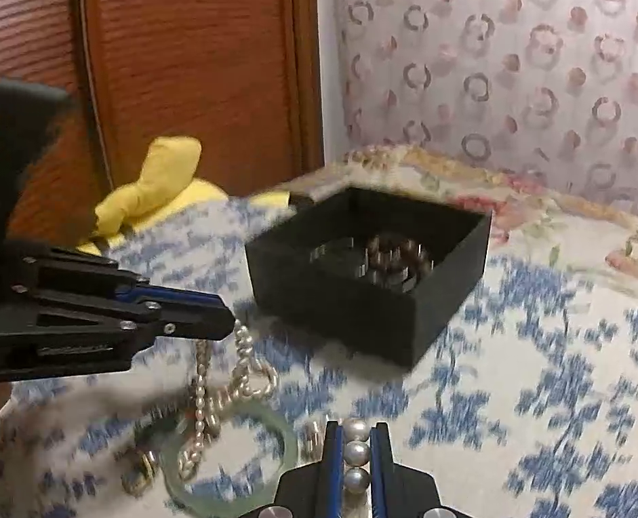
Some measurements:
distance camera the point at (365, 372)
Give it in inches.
Along the camera's viewing axis, the point at (365, 372) is 9.5 in out.
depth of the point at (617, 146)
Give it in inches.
The camera sees the point at (617, 146) at a depth of 62.2 in.
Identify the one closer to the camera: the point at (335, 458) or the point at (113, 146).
Of the point at (335, 458) and the point at (113, 146), the camera is closer to the point at (335, 458).
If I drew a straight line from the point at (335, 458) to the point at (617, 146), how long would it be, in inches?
The estimated distance from the point at (617, 146) to the point at (335, 458) is 84.0 in.
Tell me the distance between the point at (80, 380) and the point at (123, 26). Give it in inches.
The distance of the point at (80, 380) from the point at (123, 26) is about 35.1 in.
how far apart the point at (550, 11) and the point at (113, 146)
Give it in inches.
The real-world distance between the point at (550, 11) and the point at (113, 146) is approximately 74.3 in.
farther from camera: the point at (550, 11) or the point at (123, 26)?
Of the pair the point at (550, 11) and the point at (123, 26), the one farther out is the point at (550, 11).
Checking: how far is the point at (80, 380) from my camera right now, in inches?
The estimated depth of the point at (80, 380) from the camera is 10.1 in.
